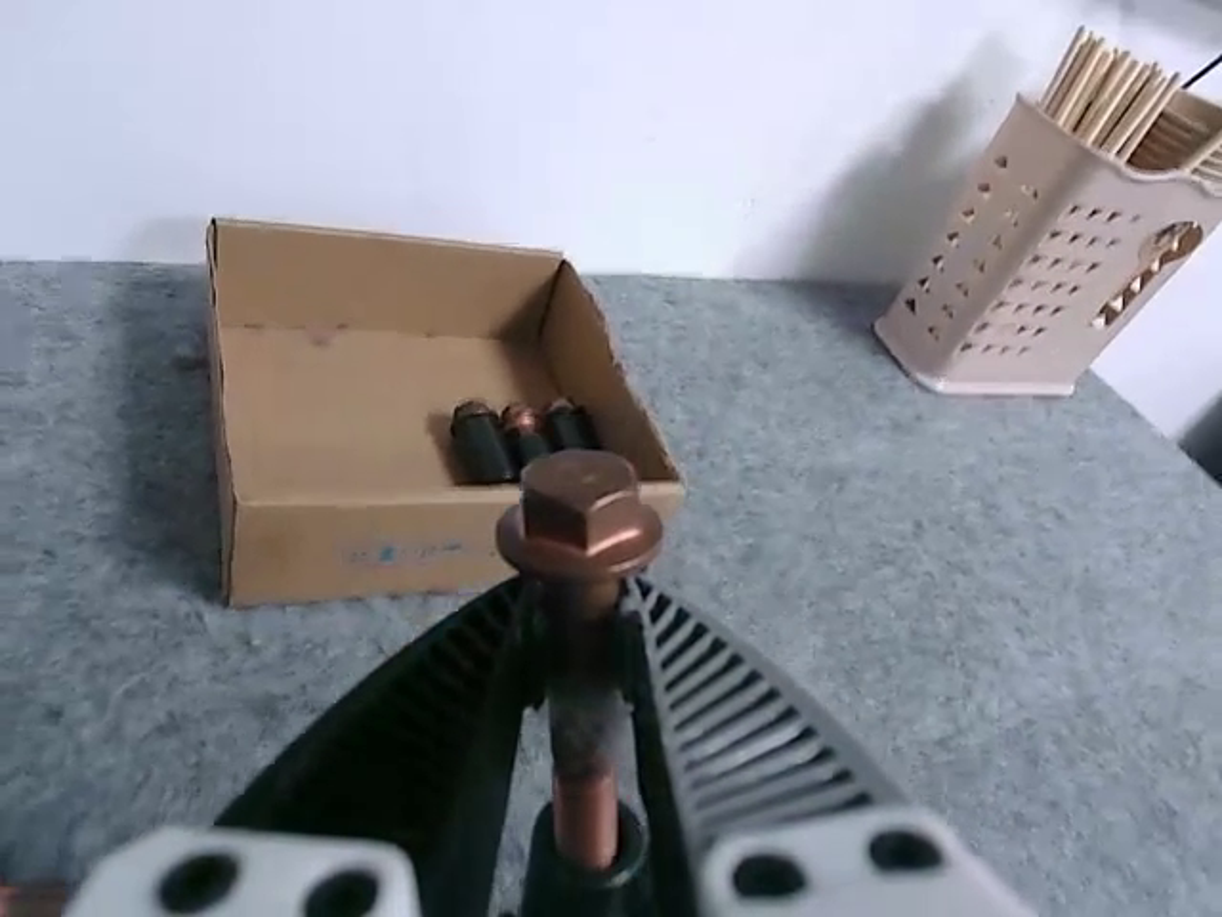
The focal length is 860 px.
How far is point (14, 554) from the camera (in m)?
0.270
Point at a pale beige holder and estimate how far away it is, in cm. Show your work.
Location: (1041, 268)
Edge pixels: (972, 393), (1117, 161)
Span in pixels = sqrt((1117 - 972)^2 + (393 - 161)^2) = 274 px
Physical span: about 15.5 cm
Distance from the camera = focal length * physical span / span in pixels = 860 * 15.5 / 274 = 48.6 cm
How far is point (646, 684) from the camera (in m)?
0.102
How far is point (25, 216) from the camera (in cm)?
35.6
